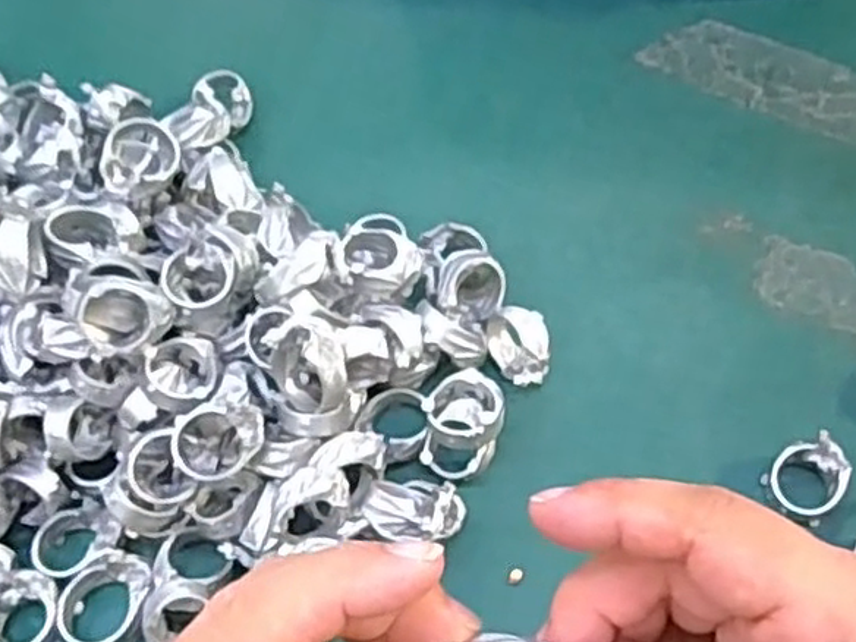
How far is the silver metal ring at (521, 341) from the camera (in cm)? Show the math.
Edges: (517, 306), (517, 387)
Real span: about 3.0 cm
Apparent span = 387 - 306 = 81 px
Focal length: about 950 px
Depth = focal length * real span / apparent span = 950 * 3.0 / 81 = 35.2 cm
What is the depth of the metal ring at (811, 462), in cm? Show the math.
Edges: (771, 504), (846, 454)
Real span: about 3.1 cm
Apparent span = sqrt((846 - 771)^2 + (504 - 454)^2) = 90 px
Depth = focal length * real span / apparent span = 950 * 3.1 / 90 = 32.7 cm
